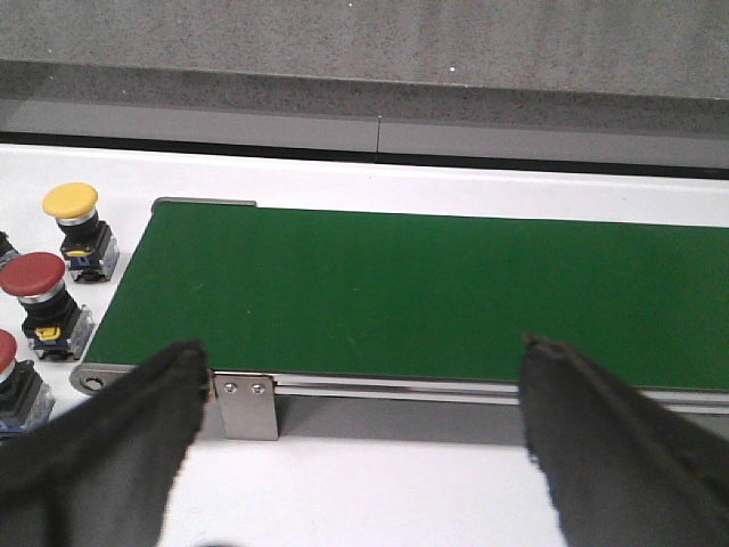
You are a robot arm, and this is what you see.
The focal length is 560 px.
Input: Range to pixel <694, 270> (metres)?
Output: 0.397m, roughly.
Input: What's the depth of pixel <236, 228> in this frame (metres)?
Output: Estimated at 0.410m.
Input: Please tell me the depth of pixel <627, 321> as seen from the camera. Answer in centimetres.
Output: The depth is 36.0cm.
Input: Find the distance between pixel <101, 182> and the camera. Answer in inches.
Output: 21.7in.
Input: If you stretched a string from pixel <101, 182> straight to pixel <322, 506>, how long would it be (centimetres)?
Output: It's about 38.7cm.
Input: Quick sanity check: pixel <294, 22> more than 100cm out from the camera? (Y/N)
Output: N
